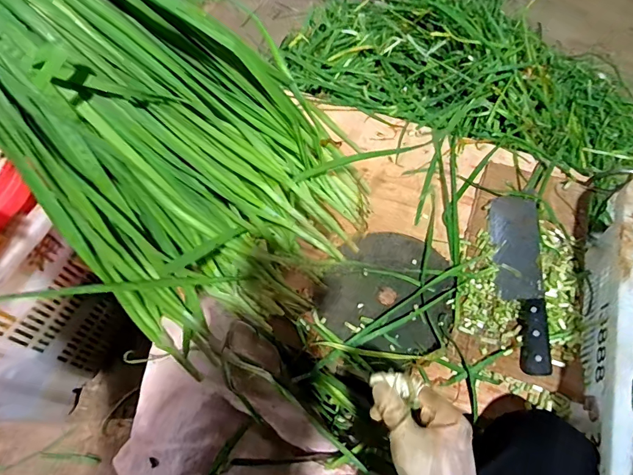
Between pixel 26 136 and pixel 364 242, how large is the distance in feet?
1.42

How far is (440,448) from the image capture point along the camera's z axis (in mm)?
302

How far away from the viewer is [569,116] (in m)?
0.87

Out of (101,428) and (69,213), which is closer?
(69,213)

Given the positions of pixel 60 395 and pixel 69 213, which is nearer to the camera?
pixel 69 213

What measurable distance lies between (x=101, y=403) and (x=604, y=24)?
5.472 ft

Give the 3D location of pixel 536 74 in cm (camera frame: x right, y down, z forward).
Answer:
(44.4, -32.6, 76.3)

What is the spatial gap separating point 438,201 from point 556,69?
67.8cm

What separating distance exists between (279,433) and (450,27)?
78.3 centimetres

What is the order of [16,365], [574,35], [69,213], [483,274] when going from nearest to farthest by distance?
[69,213] < [483,274] < [16,365] < [574,35]

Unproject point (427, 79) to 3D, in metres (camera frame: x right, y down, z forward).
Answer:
(0.236, -0.328, 0.818)

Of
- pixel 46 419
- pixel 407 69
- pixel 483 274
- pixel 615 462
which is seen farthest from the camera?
pixel 407 69

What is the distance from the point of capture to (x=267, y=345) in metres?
0.53

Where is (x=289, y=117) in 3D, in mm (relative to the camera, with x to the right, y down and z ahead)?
(-18, -87, 296)

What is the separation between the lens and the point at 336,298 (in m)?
0.57

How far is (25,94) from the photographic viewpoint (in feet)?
0.81

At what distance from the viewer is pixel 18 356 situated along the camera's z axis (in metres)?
0.60

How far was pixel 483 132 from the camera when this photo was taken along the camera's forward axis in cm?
70.5

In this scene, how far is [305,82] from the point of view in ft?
2.69

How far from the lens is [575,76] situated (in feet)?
3.19

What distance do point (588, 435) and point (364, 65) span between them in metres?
0.69

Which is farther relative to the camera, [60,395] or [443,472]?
[60,395]

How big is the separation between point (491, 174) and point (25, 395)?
2.605ft
